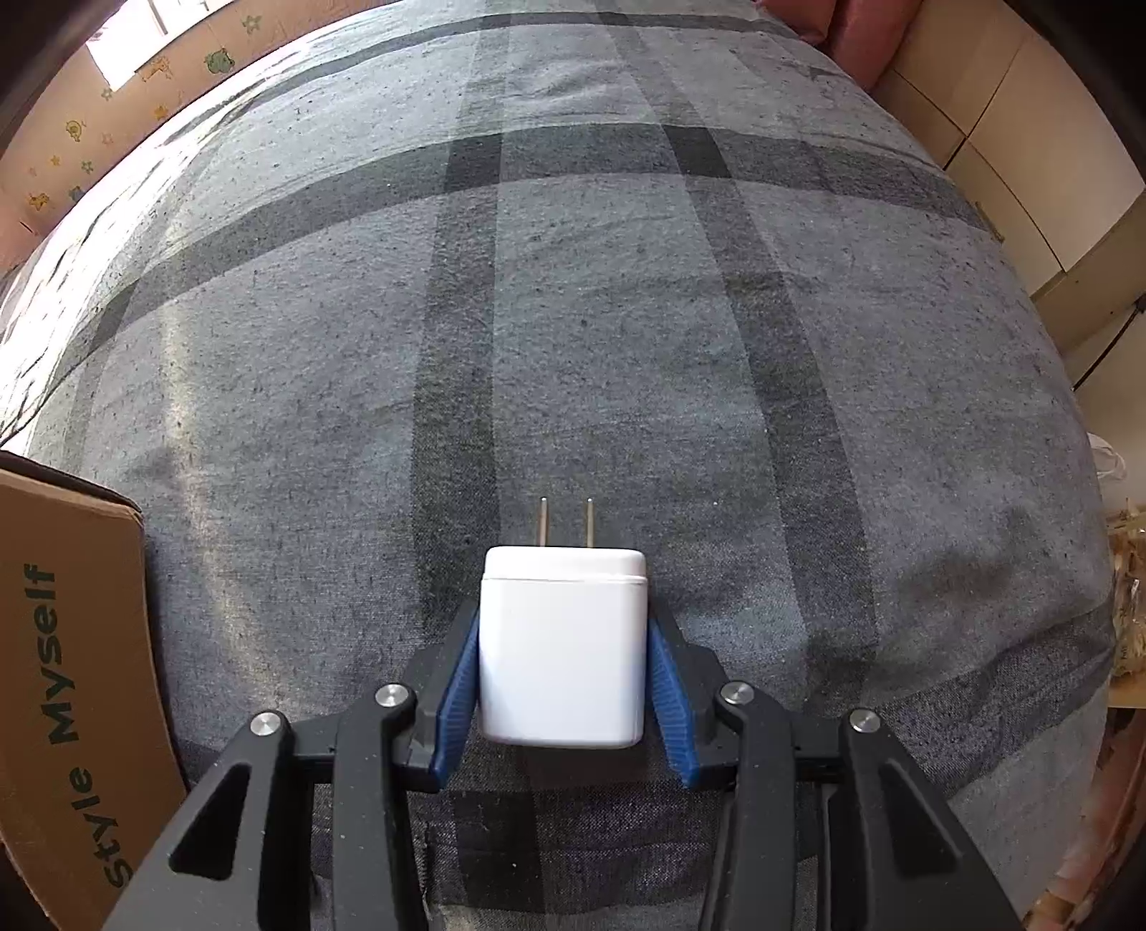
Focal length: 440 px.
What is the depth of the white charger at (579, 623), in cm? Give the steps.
True size ≈ 4.0 cm
Edge pixels: (479, 621), (646, 625)
Size in the image = √((646 - 479)² + (625 - 621)²) = 167 px
Depth = focal length · true size / size in the image = 440 · 4.0 / 167 = 10.5 cm
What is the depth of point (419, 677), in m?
0.081
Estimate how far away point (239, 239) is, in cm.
17.8
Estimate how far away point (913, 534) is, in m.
0.119
